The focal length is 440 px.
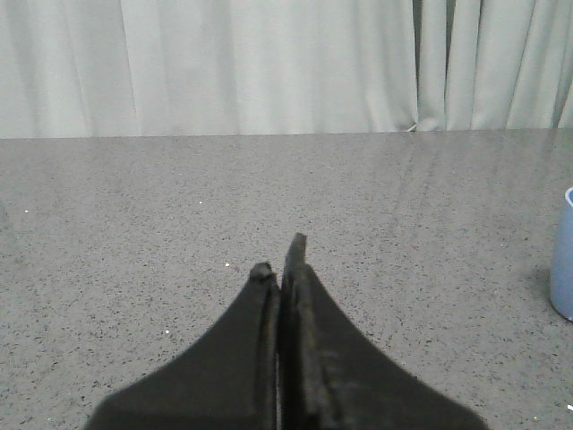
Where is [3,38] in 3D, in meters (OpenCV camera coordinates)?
(-0.480, -0.265, 0.747)

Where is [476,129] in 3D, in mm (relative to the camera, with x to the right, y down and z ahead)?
(371, -128, 865)

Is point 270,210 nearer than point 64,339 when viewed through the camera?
No

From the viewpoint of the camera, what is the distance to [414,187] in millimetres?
628

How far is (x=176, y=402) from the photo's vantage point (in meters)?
0.058

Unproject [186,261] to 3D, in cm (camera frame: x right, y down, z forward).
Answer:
(-10.7, 7.0, 46.7)

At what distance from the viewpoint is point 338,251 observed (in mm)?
482

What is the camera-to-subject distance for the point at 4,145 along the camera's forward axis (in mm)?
788

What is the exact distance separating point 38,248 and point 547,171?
703 millimetres

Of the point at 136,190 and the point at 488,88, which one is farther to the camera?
the point at 488,88

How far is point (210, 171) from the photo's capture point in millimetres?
682

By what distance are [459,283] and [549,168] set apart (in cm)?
37.1

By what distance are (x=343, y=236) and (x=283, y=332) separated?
1.342 feet

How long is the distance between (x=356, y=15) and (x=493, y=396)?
2.080 ft

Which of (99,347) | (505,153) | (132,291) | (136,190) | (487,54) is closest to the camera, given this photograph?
(99,347)

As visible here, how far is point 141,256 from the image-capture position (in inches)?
18.66

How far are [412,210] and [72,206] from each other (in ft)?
1.447

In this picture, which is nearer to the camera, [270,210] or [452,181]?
[270,210]

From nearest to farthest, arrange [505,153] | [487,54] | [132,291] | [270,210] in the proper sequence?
1. [132,291]
2. [270,210]
3. [505,153]
4. [487,54]

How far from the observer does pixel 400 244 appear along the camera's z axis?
19.45 inches

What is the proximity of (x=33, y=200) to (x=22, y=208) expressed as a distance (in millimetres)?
24

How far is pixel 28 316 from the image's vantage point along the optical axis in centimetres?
39.1

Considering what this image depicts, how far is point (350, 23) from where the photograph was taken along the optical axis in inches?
30.07
